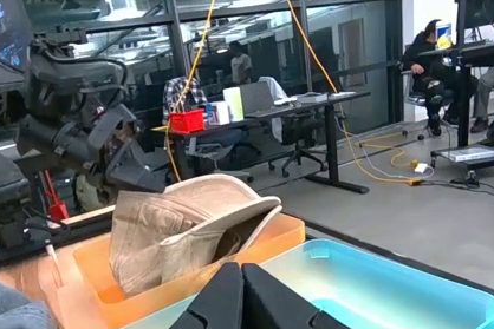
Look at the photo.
Input: need to line the fingers up with the teal bin at 423,315, which way, left or right?
Output: right
Input: From the camera, how far is the teal bin at 423,315 in m? Digits only.
Output: 0.333
Input: Along the gripper frame's vertical axis, how far is the teal bin at 423,315 from where the gripper points in m?
Output: 0.147 down
